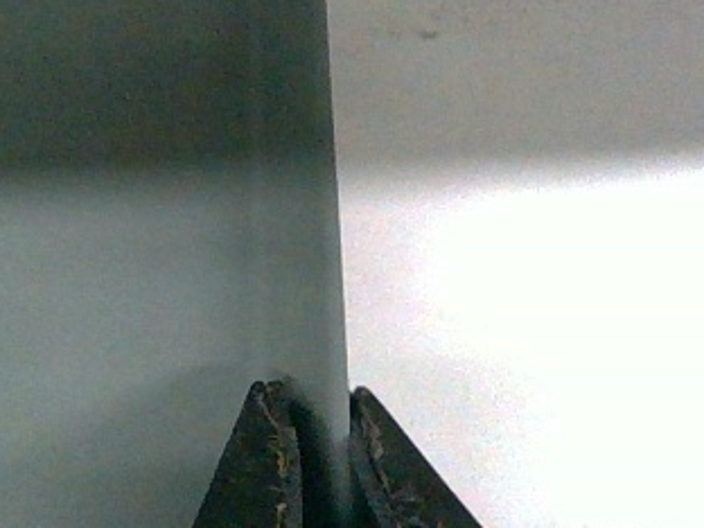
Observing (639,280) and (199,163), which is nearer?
(199,163)

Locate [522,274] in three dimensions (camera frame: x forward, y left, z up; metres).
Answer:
(0.152, -0.027, -0.001)

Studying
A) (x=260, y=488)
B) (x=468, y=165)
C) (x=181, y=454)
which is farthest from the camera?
(x=468, y=165)

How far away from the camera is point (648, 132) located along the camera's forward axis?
182 mm

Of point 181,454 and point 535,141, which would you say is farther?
point 535,141

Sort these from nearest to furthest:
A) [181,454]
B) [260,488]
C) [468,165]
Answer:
1. [260,488]
2. [181,454]
3. [468,165]

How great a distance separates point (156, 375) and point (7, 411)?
0.018 metres

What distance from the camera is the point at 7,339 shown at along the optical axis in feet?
0.347

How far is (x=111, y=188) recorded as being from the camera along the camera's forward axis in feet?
0.379

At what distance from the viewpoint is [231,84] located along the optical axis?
0.126 m

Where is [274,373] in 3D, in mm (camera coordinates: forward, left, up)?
(108, 9, -13)

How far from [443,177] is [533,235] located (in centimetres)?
2.0

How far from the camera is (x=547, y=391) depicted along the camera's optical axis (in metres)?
0.146

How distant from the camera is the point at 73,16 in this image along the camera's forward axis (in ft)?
0.415

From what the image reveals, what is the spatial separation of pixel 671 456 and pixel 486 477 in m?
0.033

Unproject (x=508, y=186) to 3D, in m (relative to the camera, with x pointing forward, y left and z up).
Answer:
(0.158, -0.026, 0.013)

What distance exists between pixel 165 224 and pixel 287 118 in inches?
0.88

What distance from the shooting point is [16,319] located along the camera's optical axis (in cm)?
10.7

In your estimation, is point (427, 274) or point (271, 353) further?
point (427, 274)

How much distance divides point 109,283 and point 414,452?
46 mm

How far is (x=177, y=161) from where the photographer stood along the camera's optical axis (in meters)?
0.119

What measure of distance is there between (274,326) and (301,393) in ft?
0.053

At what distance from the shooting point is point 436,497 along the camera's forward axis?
81 millimetres
